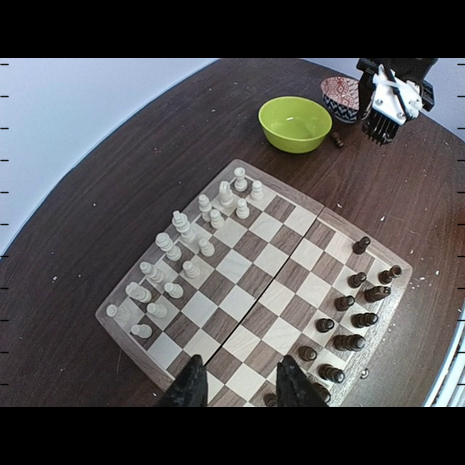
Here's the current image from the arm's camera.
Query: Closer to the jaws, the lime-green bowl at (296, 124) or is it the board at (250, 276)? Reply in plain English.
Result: Go with the board.
